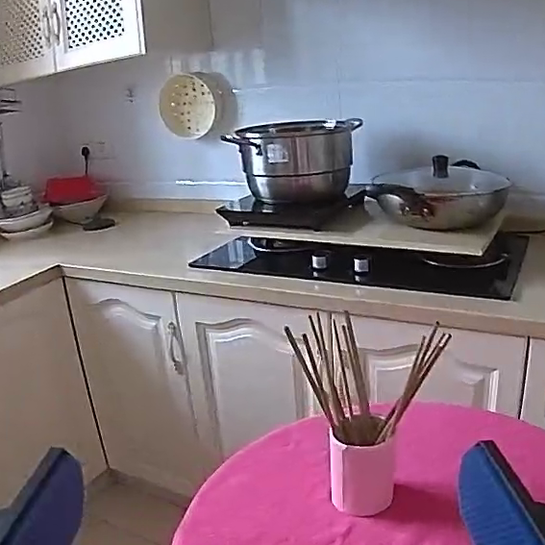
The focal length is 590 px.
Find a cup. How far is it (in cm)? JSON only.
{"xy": [361, 475], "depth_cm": 67.7}
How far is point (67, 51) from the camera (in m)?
1.633
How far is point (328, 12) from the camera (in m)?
1.525
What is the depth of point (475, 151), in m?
1.470
